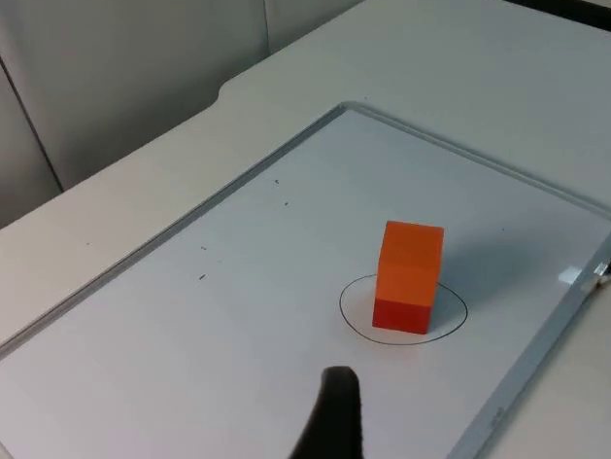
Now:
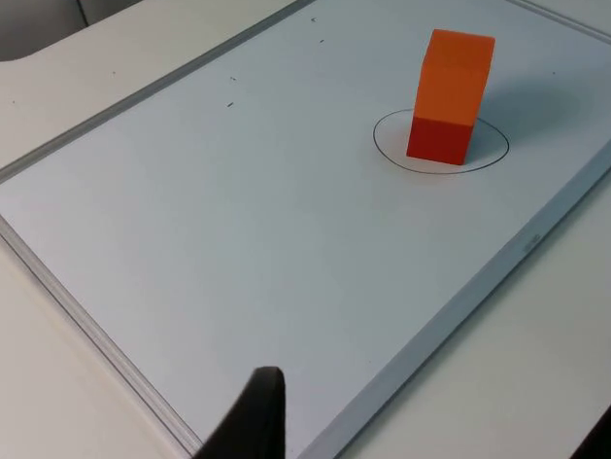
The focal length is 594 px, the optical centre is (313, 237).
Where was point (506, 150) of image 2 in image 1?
[465, 315]
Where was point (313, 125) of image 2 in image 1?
[282, 297]
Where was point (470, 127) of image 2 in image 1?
[429, 307]
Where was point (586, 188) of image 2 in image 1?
[544, 353]
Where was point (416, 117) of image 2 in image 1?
[378, 298]
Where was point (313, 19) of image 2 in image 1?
[276, 181]
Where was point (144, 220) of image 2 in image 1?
[119, 414]
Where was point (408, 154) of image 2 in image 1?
[374, 325]
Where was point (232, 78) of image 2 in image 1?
[203, 248]
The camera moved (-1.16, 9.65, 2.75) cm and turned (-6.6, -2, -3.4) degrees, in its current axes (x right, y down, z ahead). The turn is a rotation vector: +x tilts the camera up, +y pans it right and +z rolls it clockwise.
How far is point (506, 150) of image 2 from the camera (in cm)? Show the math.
Same point in image 1: (465, 315)
Lens distortion: small
With the camera's turn undone = (465, 315) rotated by (6.6, 2, 3.4) degrees = (483, 256)
Parallax in y = 256 - 150 = 106 px
Pixels from centre = 256 - 237 = 19 px
Depth = (focal length × move down - pixels from centre × move ahead) / parallax = (594 × 9.65 - 19 × 2.75) / 106 = (5732.1 - 52.25) / 106 = 5679.85 / 106 = 53.6 cm
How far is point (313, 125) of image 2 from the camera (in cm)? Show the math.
Same point in image 1: (282, 297)
Lens distortion: small
With the camera's turn undone = (282, 297) rotated by (6.6, 2, 3.4) degrees = (301, 227)
Parallax in y = 227 - 125 = 102 px
Pixels from centre = 227 - 237 = -10 px
Depth = (focal length × move down - pixels from centre × move ahead) / parallax = (594 × 9.65 - (-10) × 2.75) / 102 = (5732.1 - (-27.5)) / 102 = 5759.6 / 102 = 56.5 cm
